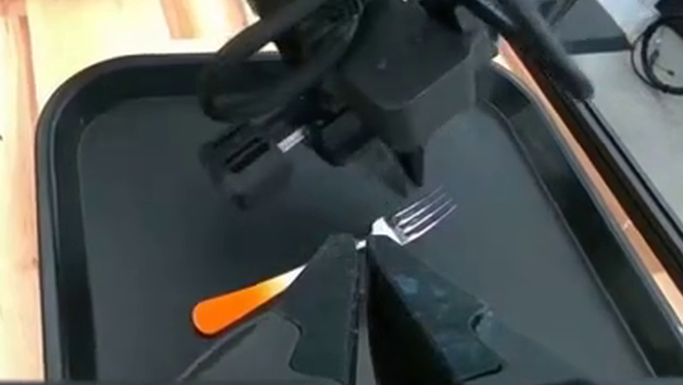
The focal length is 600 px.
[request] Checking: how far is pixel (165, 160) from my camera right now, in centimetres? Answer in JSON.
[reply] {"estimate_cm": 36}
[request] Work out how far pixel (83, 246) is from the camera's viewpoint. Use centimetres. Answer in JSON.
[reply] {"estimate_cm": 31}
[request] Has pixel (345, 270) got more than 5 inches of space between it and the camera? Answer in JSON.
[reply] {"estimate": false}
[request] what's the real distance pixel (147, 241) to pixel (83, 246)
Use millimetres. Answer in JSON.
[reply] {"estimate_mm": 33}
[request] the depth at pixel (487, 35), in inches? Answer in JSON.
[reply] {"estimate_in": 10}
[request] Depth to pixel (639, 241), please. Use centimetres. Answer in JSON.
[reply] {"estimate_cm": 43}
